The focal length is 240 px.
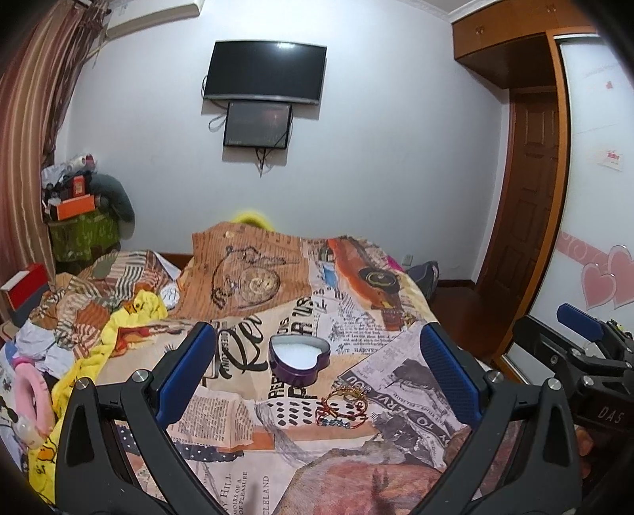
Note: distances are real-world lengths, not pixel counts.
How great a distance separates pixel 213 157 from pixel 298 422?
152.6 cm

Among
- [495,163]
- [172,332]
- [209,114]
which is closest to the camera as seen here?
[172,332]

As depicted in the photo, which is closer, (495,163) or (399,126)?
(399,126)

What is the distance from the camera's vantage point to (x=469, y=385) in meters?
0.064

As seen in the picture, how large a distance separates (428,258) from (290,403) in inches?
75.65

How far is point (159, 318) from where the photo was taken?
55.1 cm

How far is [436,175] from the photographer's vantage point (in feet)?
5.417

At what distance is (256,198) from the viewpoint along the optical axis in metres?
1.516

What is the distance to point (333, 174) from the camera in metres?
1.540

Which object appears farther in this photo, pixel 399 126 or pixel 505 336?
pixel 399 126

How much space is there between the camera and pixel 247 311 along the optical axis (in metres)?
0.635

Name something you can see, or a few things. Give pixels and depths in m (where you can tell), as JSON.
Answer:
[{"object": "red box", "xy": [24, 285]}, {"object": "wooden door", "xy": [527, 206]}, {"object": "newspaper-print bedspread", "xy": [357, 325], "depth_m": 0.487}, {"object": "purple heart-shaped tin", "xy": [299, 359], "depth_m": 0.344}, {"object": "cluttered green stand", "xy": [83, 234]}]

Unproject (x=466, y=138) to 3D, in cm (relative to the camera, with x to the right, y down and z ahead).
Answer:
(122.5, -96.1, 156.7)

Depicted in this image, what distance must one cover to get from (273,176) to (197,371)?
1519 millimetres

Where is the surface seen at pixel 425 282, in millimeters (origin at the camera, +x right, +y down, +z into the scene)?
(766, 194, 1609)

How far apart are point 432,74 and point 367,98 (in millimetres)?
640

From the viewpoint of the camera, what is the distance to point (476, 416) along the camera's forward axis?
5.5 cm

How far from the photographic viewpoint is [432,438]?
0.683 feet
